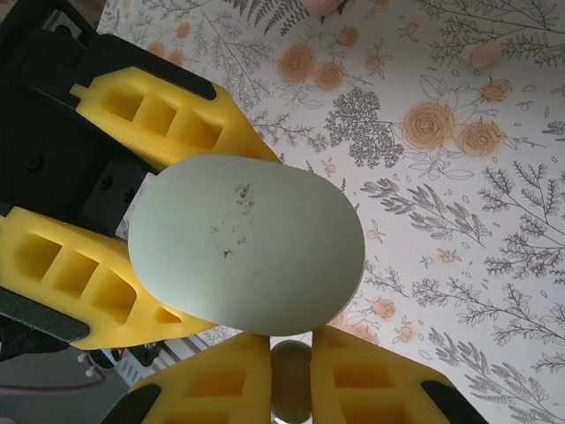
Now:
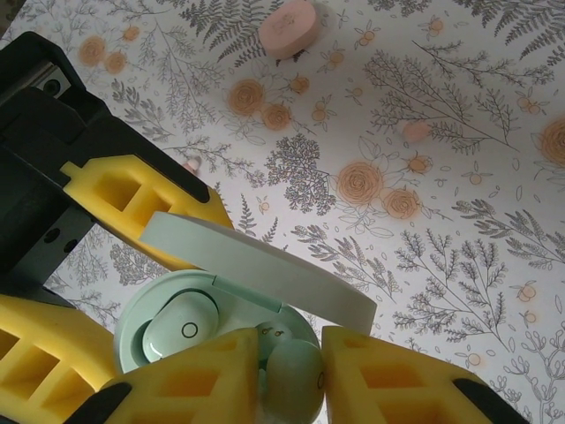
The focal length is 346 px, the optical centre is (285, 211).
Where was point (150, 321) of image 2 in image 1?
moved
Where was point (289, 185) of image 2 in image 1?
[352, 142]
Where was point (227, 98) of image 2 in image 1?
[278, 69]
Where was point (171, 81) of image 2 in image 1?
[225, 66]
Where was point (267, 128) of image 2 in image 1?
[322, 89]
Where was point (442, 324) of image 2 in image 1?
[546, 265]
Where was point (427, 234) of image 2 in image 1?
[515, 167]
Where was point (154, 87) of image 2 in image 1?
[211, 75]
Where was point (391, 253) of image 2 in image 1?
[473, 195]
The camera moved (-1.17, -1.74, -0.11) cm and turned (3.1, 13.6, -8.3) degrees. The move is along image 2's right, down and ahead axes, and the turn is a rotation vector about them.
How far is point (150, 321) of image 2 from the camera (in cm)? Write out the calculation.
Match in image 1: it moved, so can't triangulate
Depth: about 9.6 cm
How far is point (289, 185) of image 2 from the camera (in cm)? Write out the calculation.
Match in image 1: (352, 142)
Lens distortion: small
With the camera's turn undone = (352, 142) rotated by (-3.1, -13.6, 8.3) degrees = (277, 167)
Disparity in y = 167 - 185 = -18 px
Pixels from centre = 167 - 211 = -44 px
Depth = (focal length * move down - pixels from centre * move ahead) / disparity = (346 * (-1.74) - (-44) * (-0.11)) / (-18) = (-602.04 - 4.84) / (-18) = -606.88 / (-18) = 33.7 cm
